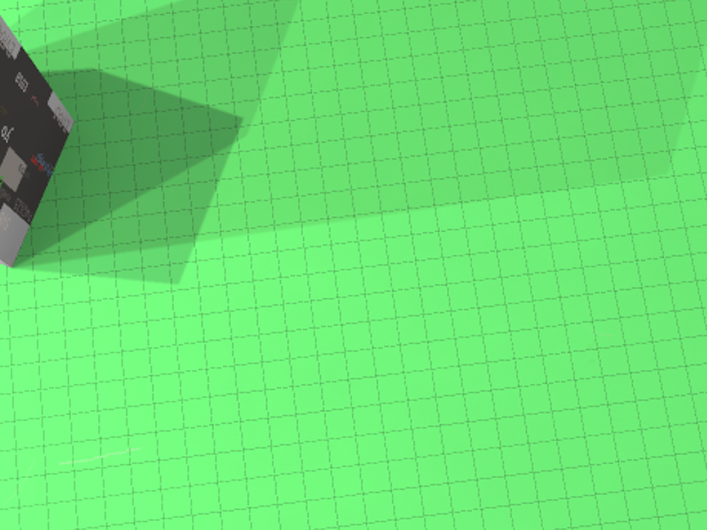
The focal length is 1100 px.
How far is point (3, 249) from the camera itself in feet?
1.598

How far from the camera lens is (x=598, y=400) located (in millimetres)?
496

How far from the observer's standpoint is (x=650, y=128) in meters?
0.524

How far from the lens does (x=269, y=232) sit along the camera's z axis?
0.511m

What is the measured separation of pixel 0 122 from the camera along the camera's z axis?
437 millimetres

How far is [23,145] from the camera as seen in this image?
1.538 feet

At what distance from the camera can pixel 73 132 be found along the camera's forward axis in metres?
0.520

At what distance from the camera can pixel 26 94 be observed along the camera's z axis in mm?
454
